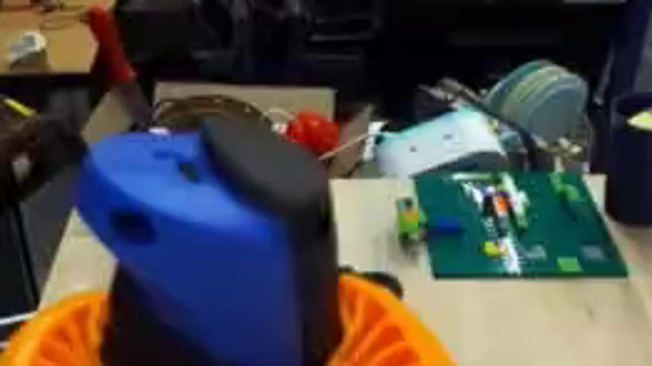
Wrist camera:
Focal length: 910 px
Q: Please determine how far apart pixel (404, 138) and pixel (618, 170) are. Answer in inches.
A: 10.7 inches.
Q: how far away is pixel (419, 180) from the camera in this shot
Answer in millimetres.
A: 943 millimetres.
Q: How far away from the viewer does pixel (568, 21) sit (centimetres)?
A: 242.8 centimetres.
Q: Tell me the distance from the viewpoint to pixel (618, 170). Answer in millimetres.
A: 881 millimetres.
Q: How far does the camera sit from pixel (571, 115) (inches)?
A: 48.7 inches.
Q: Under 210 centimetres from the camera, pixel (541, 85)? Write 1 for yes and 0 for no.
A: 1
